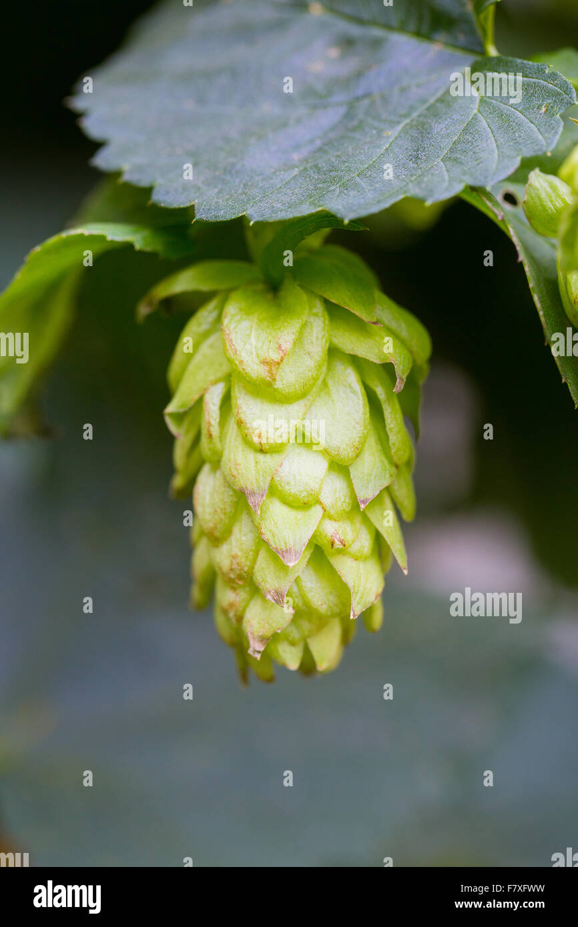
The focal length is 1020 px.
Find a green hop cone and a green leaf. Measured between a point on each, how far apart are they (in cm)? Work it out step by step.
Green hop cone: pixel (295, 449), depth ≈ 11.2 cm
Green leaf: pixel (199, 281), depth ≈ 12.3 cm
Gap in the image plane ≈ 2.4 cm
Depth gap = 12.3 − 11.2 = 1.1 cm
Straight-line distance = √(gap in the image plane² + depth gap²) = √(2.4² + 1.1²) = 2.6 cm
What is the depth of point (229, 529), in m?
0.12
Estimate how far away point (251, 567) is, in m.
0.12
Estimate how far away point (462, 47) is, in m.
0.14
